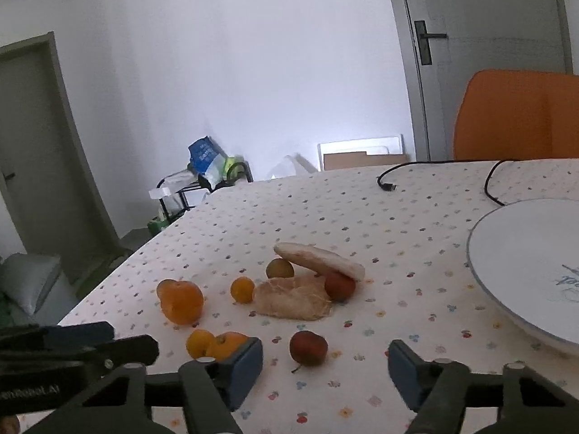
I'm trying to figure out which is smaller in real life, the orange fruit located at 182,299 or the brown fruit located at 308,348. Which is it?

the brown fruit

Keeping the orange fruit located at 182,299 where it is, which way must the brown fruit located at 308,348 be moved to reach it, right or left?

left

